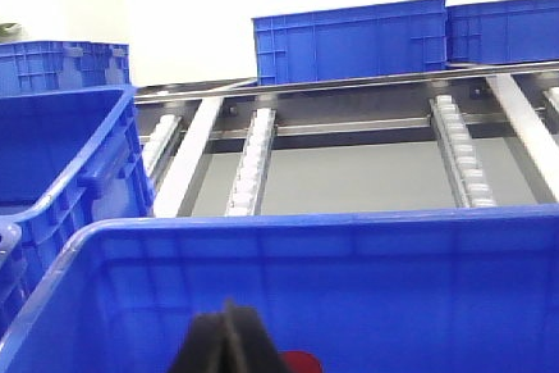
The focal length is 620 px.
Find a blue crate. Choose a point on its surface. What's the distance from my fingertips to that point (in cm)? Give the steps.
Where the fingertips would meet: pixel (224, 357), depth ≈ 11.7 cm
Blue crate: pixel (390, 39), depth ≈ 134.7 cm
Forward = object depth − fingertip depth = 134.7 − 11.7 = 123.0 cm
Right of the fingertips ≈ 36.3 cm
Down from the fingertips ≈ -34.7 cm
Total distance = √(forward² + right² + down²) = √(123.0² + 36.3² + (-34.7)²) = 132.9 cm
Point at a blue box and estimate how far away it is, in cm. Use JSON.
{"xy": [18, 68], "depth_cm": 154.7}
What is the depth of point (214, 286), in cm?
49.1
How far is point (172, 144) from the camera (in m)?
1.060
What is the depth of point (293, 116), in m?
1.089
